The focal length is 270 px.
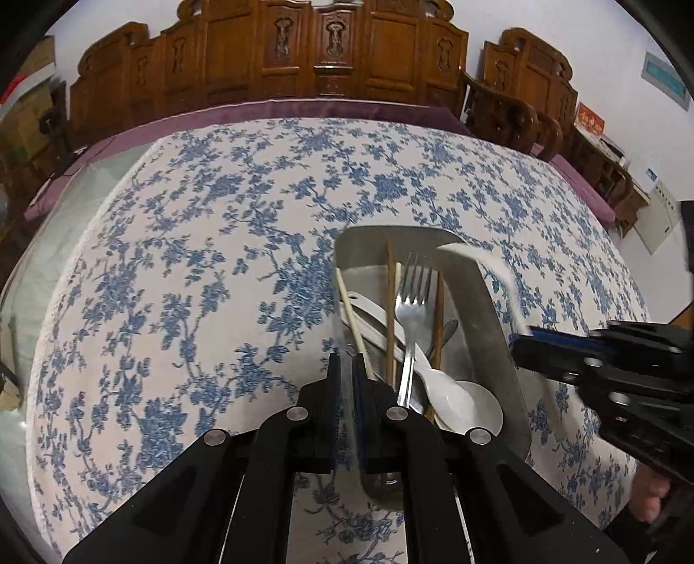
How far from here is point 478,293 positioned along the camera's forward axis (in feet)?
0.684

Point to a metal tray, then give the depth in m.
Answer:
(490,313), 0.193 m

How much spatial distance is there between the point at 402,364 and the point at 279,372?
0.312 feet

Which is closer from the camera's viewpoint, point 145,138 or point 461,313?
point 461,313

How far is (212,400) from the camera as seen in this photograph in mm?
181

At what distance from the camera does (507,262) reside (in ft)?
0.961

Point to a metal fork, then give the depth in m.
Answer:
[412,304], 0.210 m

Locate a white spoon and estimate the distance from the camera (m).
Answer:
[469, 404], 0.170 m

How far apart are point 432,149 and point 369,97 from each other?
746 millimetres

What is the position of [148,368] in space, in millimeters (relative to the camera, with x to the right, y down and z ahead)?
(-177, 65, 184)

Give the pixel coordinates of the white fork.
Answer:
[491, 262]

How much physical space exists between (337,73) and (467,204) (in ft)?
3.145

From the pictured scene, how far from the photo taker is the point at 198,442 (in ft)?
0.202

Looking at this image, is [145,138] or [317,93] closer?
[145,138]

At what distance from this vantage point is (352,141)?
42.1 centimetres

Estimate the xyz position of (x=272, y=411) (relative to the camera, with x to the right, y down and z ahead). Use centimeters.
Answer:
(-5.6, 8.8, 18.2)

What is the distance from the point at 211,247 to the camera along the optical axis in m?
0.263

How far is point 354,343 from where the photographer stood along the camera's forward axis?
0.710 feet

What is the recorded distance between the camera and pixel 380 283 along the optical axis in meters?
0.252

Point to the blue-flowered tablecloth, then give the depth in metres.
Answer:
(217, 260), 0.254 metres

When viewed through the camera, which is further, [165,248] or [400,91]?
[400,91]

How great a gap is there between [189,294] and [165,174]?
0.279 metres
